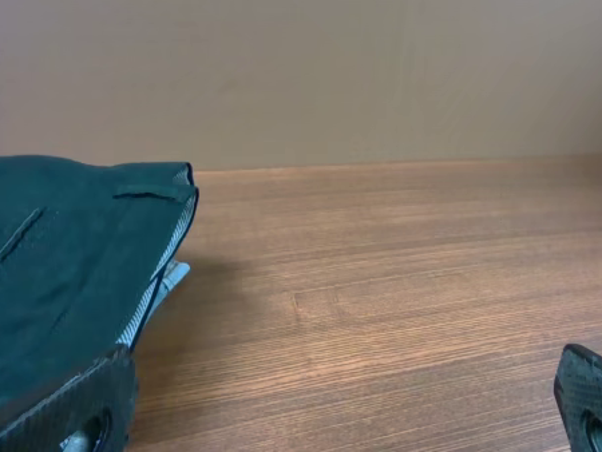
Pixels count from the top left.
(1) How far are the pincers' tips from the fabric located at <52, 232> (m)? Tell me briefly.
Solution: 0.262 metres.
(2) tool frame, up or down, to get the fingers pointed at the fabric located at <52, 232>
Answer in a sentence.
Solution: The gripper should go down.
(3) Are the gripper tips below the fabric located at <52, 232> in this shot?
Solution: Yes.
